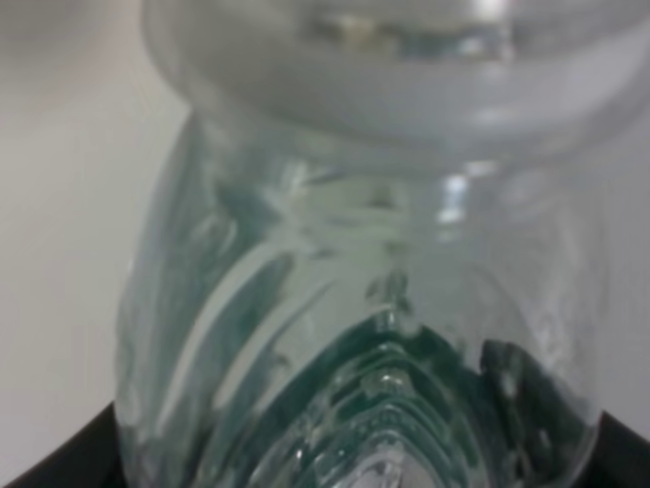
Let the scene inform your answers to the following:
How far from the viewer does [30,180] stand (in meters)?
0.196

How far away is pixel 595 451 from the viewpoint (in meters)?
0.099

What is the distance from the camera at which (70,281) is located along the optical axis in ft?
0.742

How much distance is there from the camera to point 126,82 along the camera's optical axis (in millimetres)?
210

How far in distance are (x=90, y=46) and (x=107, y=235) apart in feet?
0.227

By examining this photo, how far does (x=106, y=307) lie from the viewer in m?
0.246

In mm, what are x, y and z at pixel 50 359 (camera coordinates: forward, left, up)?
(234, 104, -43)

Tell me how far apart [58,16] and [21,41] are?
13mm

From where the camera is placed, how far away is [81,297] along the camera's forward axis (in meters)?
0.234

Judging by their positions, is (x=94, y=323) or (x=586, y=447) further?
(x=94, y=323)

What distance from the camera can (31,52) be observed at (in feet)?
0.591

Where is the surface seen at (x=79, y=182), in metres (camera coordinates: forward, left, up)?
(0.212, 0.084, 0.021)

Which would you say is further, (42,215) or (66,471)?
(42,215)

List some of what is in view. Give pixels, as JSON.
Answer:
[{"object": "bottle", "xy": [355, 306]}]

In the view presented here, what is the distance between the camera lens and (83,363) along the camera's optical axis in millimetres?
248

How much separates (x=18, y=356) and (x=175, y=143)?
9.5cm

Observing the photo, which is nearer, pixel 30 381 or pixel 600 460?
pixel 600 460
